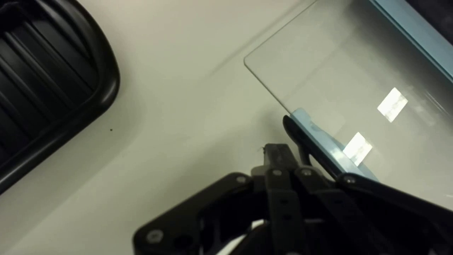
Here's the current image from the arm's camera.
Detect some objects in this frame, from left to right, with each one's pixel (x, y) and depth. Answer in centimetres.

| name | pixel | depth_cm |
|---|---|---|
| black plastic tray | [59, 72] | 21.0 |
| clear glass board | [340, 67] | 24.6 |

